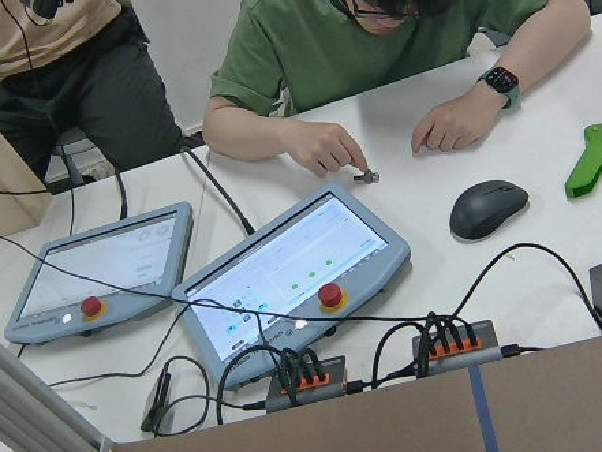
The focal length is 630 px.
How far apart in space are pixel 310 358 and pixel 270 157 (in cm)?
47.8

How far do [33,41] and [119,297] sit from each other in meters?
0.79

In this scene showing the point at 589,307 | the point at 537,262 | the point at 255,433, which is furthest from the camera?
the point at 537,262

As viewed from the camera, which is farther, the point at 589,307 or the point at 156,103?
the point at 156,103

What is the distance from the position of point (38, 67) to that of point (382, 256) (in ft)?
3.45

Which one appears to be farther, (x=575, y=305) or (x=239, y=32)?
(x=239, y=32)

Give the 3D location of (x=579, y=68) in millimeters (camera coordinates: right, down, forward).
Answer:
(441, -249, 978)

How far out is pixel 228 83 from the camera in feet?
3.67

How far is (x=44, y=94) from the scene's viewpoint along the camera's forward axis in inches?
57.81

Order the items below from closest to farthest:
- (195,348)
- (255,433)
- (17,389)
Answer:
(17,389) < (255,433) < (195,348)

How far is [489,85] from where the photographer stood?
953 millimetres

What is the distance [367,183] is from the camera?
0.97 meters

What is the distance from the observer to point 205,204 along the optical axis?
110.0 centimetres

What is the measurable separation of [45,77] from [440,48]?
3.008ft

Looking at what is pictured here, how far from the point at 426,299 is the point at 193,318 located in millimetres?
312

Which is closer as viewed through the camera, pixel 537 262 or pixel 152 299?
pixel 537 262

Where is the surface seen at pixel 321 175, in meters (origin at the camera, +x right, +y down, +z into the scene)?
(0.032, -0.079, 0.978)

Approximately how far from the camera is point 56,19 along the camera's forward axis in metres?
1.44

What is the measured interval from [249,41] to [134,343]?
1.757 feet

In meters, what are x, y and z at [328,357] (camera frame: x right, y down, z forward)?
(0.033, 0.158, 0.772)

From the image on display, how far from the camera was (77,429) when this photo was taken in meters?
0.61

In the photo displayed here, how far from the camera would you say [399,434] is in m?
0.56

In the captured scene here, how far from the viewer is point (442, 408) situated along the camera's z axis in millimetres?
559
